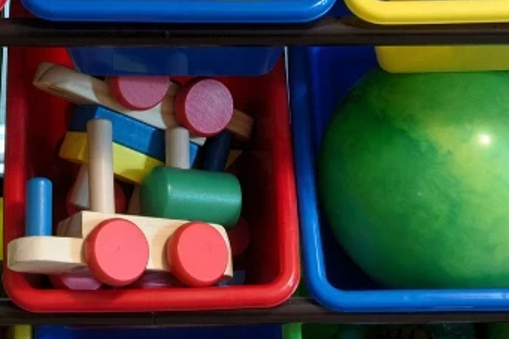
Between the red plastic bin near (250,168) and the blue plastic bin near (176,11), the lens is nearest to the blue plastic bin.
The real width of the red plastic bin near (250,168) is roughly 20 cm.
